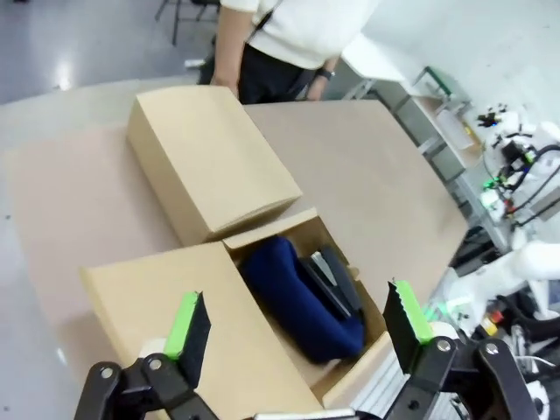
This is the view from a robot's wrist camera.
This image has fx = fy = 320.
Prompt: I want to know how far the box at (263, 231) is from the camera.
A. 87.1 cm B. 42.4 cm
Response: B.

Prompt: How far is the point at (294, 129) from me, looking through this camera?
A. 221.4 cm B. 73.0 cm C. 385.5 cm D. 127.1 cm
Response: B.

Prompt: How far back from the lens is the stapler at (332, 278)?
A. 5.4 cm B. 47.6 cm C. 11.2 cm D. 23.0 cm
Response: B.

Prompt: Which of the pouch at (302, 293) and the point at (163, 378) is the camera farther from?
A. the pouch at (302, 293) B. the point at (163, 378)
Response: A.

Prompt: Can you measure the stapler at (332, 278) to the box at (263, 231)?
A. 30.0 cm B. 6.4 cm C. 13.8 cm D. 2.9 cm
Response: C.

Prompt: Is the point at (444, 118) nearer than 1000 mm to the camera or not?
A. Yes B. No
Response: B.

